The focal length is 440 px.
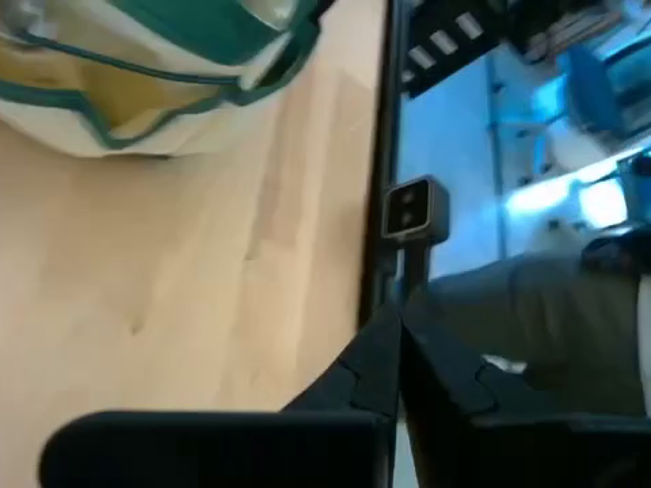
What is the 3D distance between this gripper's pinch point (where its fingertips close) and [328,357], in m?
0.190

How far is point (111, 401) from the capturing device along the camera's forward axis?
0.204 m

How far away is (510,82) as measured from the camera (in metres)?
2.724

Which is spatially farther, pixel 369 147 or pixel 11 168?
pixel 369 147

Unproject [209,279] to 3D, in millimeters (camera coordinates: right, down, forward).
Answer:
(-65, 20, 250)

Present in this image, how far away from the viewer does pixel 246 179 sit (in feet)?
0.933

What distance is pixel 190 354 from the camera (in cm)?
23.2

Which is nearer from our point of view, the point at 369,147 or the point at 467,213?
the point at 369,147

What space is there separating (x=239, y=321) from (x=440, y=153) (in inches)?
75.85

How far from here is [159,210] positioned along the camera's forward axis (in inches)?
9.53

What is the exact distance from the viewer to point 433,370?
7.1 centimetres

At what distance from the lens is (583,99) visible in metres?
2.274

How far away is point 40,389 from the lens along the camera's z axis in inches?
7.44

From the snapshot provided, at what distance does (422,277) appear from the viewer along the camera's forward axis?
313mm

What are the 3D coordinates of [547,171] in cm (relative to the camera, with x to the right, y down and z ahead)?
(142.1, -46.5, 271.9)

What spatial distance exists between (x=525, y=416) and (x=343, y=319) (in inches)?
10.00

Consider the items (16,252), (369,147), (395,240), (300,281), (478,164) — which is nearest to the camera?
(16,252)

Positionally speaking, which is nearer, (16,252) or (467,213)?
(16,252)

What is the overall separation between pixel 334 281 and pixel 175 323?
116 millimetres

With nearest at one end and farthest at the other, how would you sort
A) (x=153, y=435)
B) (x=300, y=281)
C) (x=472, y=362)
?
(x=153, y=435) → (x=472, y=362) → (x=300, y=281)

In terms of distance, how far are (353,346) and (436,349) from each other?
0.59 inches

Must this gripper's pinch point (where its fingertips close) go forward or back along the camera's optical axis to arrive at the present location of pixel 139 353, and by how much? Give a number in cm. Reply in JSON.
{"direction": "forward", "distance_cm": 10.8}

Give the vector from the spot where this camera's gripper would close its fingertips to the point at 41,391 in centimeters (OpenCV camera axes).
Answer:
(-13.6, 4.1, 8.1)

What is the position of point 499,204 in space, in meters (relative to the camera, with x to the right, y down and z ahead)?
(0.941, -0.216, 2.310)

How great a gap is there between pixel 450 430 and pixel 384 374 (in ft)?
0.042

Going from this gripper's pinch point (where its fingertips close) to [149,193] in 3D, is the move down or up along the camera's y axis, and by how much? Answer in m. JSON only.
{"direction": "up", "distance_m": 0.047}

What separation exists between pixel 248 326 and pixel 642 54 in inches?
115.04
